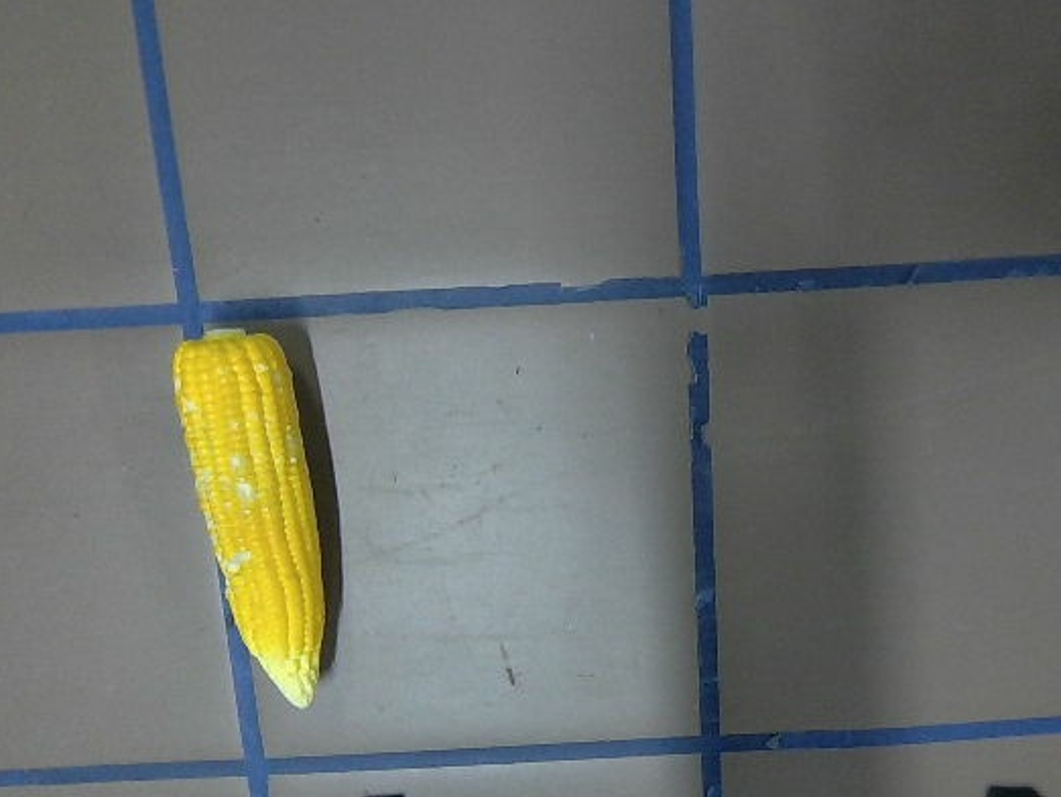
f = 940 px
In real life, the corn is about 0.179 m long.
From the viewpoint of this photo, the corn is 0.411 m away.
